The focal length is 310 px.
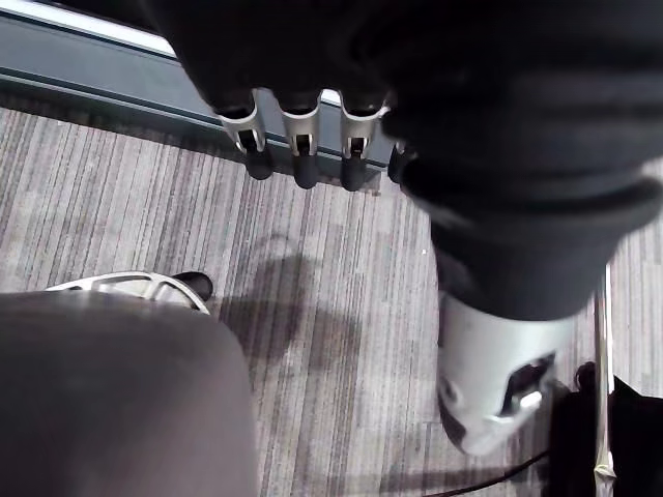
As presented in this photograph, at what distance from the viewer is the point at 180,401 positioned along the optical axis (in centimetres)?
12.8

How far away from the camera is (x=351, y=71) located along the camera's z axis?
7.6 centimetres

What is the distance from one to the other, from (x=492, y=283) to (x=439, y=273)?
0.01 meters

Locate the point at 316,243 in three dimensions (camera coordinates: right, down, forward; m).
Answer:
(-0.044, -0.025, 0.577)

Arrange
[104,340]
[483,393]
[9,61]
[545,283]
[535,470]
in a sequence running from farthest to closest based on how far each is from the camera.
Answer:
[535,470] → [9,61] → [104,340] → [483,393] → [545,283]

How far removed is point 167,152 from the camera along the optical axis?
21.05 inches

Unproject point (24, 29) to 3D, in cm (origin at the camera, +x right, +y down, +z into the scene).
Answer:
(-39.1, -28.2, 37.5)

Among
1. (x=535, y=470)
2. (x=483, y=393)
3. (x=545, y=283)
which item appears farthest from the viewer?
(x=535, y=470)

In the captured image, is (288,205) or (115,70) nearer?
(115,70)

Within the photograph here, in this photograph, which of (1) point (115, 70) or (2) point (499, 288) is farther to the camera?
(1) point (115, 70)

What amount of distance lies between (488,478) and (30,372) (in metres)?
0.75

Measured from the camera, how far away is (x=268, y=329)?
54.2 cm

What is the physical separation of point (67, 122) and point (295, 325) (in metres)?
0.49

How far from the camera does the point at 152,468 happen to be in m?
0.10

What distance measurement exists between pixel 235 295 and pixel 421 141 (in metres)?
0.52

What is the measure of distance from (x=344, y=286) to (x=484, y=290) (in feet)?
1.68

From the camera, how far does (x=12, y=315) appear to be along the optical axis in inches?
5.26

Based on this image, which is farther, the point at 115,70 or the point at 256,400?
the point at 256,400

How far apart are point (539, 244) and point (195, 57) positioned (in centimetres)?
9.3

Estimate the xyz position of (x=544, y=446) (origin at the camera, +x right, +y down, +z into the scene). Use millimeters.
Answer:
(420, 391, 647)

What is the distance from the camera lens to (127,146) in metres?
0.52

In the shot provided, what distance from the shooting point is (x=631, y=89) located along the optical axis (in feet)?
0.15

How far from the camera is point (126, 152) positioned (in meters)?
0.52
